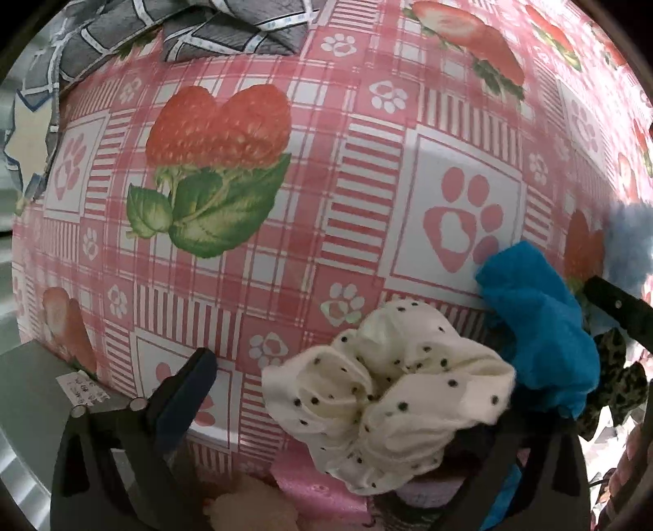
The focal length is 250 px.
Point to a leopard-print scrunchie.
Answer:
(615, 379)

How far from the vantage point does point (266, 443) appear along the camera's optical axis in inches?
4.72

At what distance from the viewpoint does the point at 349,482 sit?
0.230 feet

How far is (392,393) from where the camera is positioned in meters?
0.067

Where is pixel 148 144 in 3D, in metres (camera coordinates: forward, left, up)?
(0.092, 0.088, 0.068)

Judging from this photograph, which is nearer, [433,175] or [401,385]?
[401,385]

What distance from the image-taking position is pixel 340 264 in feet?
0.336

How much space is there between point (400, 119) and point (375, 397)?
0.115 metres

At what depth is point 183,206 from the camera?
0.098m

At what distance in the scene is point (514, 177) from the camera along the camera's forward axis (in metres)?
0.094

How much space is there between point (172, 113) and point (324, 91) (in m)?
0.076

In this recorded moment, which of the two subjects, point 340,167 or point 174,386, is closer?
point 174,386

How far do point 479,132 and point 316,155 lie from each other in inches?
3.28

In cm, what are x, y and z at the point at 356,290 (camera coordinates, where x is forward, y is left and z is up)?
(10.4, -1.5, -0.5)

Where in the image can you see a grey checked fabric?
(183, 37)

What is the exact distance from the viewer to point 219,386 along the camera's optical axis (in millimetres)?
113

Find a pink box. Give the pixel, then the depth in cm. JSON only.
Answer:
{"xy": [323, 493], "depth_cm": 10.0}

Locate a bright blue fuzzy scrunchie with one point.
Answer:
[538,323]

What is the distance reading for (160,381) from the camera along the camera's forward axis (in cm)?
11.4

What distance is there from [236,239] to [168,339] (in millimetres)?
65
